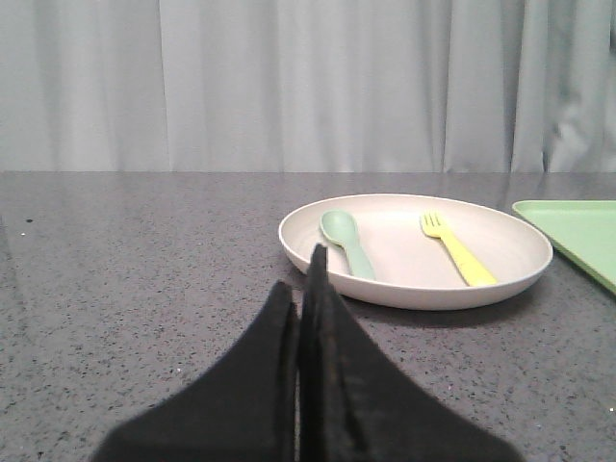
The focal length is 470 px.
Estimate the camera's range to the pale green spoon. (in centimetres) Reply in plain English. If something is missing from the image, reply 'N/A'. Close to 42.5 cm.
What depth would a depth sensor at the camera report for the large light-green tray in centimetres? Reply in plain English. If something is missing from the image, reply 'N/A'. About 49.3 cm from the camera.
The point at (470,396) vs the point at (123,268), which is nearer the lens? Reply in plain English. The point at (470,396) is in front.
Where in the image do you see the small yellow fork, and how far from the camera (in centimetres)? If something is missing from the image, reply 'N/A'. (457,248), 42.2 cm
